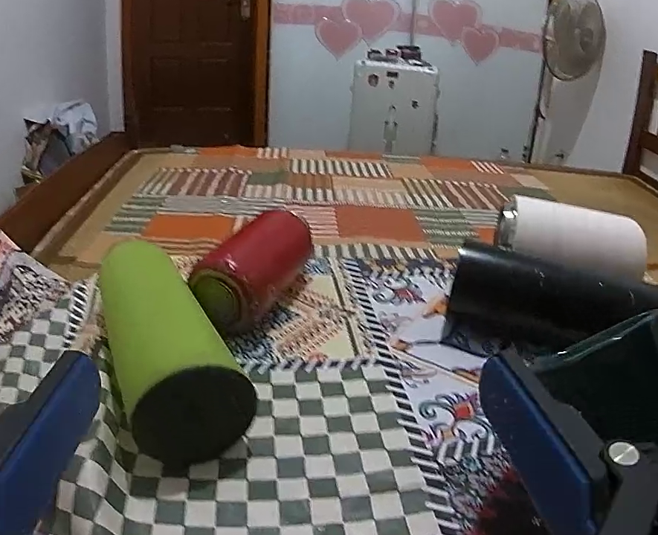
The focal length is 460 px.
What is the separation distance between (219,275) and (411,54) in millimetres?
1826

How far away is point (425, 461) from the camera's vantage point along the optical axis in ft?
0.741

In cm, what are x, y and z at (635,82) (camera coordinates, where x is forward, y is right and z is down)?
(147.5, 129.7, -72.2)

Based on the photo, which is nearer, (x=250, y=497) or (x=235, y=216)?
(x=250, y=497)

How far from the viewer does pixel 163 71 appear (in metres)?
2.492

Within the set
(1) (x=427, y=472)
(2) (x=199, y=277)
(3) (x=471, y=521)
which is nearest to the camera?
(3) (x=471, y=521)

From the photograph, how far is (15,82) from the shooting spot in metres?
1.408

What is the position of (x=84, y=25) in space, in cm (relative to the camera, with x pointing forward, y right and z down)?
(197.4, -131.9, -129.9)

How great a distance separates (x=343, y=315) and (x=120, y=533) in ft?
0.741

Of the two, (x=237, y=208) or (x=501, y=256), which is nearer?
(x=501, y=256)

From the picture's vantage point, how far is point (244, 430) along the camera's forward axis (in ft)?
0.730

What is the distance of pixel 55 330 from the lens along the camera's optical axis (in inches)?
12.68

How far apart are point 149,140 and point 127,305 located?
279.1cm

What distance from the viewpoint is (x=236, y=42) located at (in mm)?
2445

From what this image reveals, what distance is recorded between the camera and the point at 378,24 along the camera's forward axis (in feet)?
6.410

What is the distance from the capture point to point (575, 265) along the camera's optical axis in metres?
0.330

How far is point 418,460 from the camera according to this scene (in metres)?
0.227

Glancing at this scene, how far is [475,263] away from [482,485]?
153 millimetres

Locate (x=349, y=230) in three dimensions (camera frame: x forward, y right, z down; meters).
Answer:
(0.914, 0.040, -0.074)

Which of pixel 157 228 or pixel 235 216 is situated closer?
pixel 157 228

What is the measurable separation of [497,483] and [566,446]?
161mm

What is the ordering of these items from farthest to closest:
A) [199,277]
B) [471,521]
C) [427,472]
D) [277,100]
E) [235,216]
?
[277,100]
[235,216]
[199,277]
[427,472]
[471,521]

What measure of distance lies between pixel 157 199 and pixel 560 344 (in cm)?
91.6
